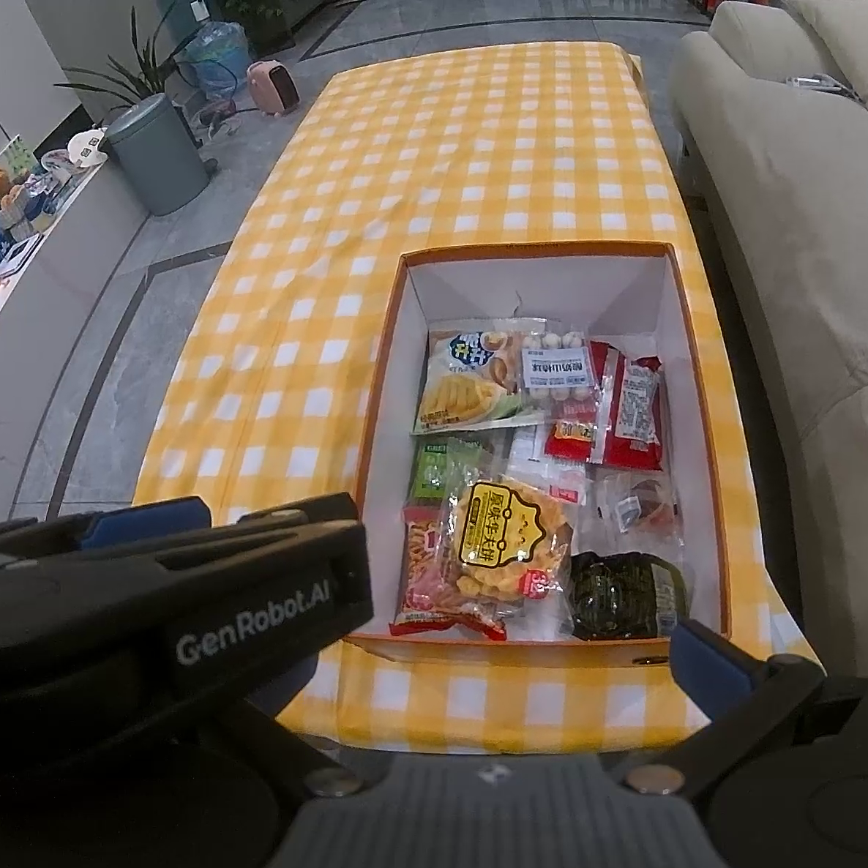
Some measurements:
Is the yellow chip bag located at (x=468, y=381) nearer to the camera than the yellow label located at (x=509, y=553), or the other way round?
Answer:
the yellow label
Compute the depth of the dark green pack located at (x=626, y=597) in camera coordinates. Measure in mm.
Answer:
343 mm
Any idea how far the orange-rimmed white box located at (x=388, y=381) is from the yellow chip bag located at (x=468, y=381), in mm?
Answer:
68 mm
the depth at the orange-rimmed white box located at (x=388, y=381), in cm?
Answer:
37.5 cm
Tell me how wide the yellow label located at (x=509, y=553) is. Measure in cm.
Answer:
5.3 cm
